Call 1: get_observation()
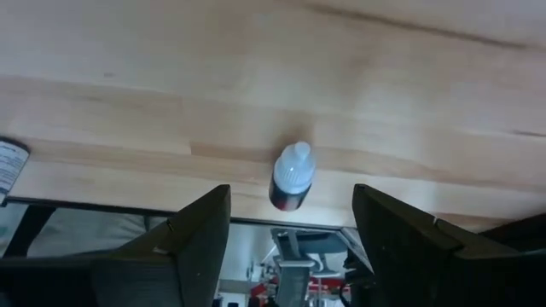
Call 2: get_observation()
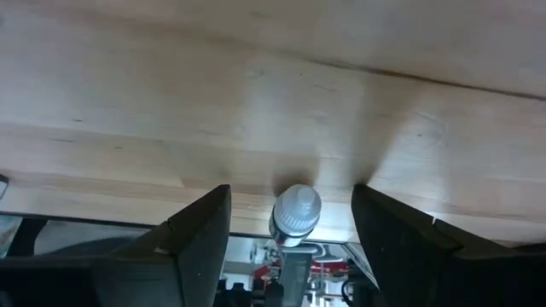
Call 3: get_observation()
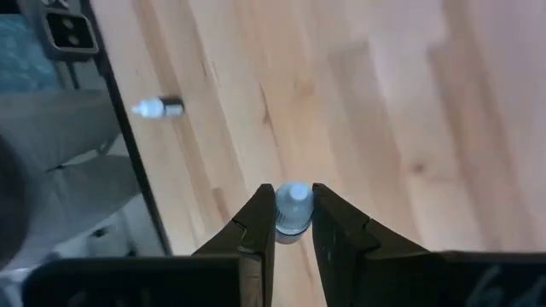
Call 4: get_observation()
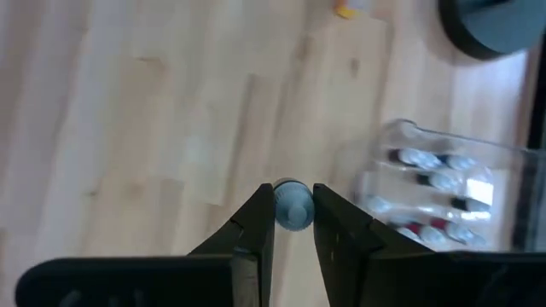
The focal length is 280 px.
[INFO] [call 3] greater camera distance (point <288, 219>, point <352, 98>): point <352, 98>
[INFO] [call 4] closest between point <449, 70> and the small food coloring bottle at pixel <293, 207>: the small food coloring bottle at pixel <293, 207>
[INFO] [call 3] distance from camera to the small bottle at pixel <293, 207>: 9.4 centimetres
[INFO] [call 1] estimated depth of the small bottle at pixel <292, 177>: 11.5 centimetres
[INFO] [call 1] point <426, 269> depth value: 6.5 centimetres
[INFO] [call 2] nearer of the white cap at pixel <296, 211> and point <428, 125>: point <428, 125>
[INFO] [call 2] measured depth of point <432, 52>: 4.7 centimetres
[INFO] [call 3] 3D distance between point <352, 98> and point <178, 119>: 17.7 centimetres
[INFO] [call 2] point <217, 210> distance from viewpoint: 8.4 centimetres
